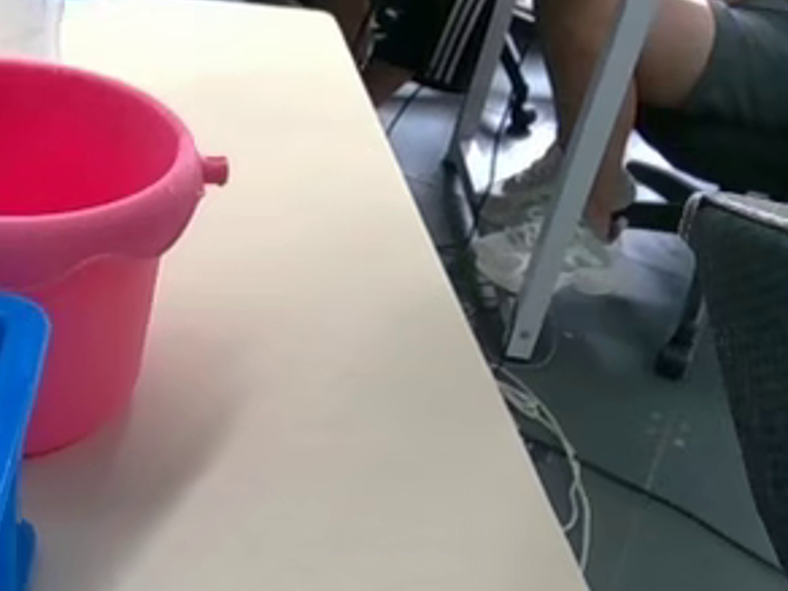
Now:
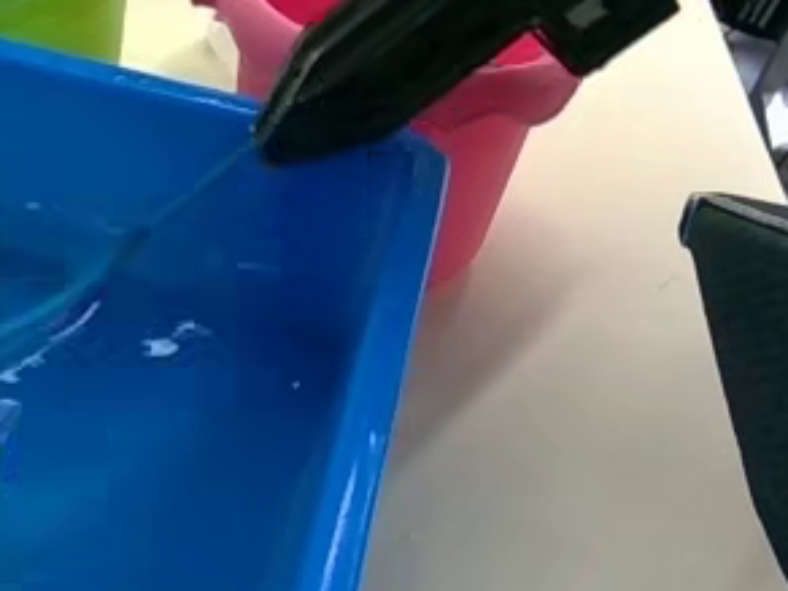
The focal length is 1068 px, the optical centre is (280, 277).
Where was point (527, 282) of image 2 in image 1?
[195, 404]
